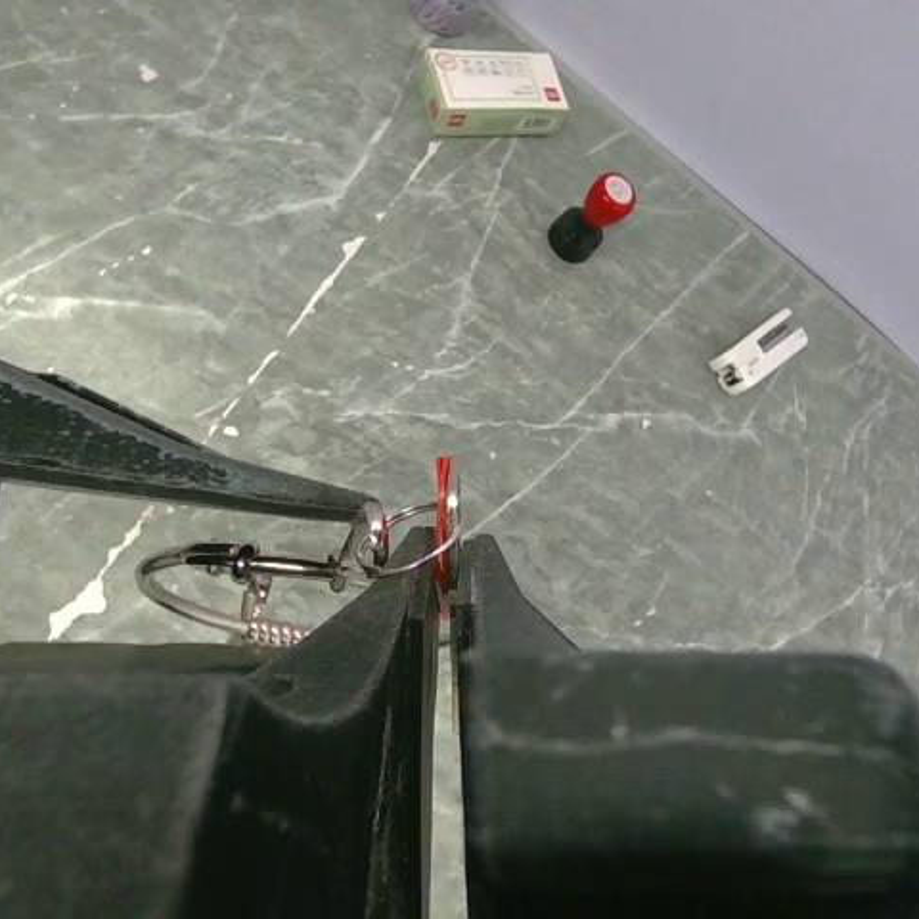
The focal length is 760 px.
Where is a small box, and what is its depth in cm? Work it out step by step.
Location: (481, 94)
Edge pixels: (422, 91), (563, 91)
Apparent span = 563 - 422 = 141 px
Real span ~ 11.6 cm
Distance = focal length * real span / apparent span = 760 * 11.6 / 141 = 62.5 cm
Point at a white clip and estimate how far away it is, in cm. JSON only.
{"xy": [774, 343], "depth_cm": 64.7}
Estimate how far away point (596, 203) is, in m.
0.560
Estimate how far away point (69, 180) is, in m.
0.468
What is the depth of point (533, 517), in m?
0.536
